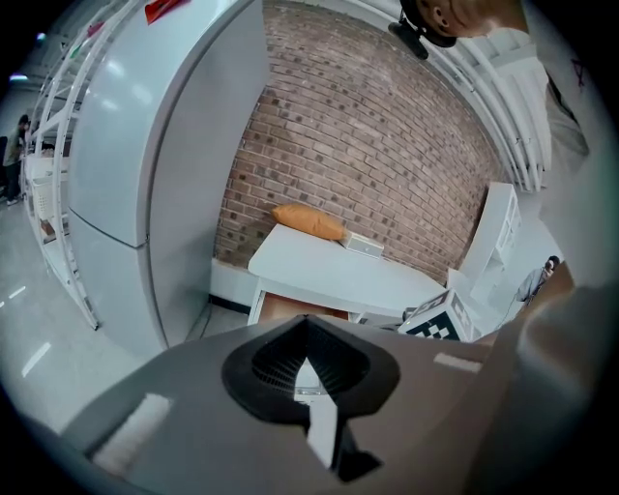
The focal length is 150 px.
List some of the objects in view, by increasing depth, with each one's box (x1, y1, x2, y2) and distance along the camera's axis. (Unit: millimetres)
- orange pillow: [272, 204, 346, 241], 690 mm
- small white box: [339, 231, 384, 258], 749 mm

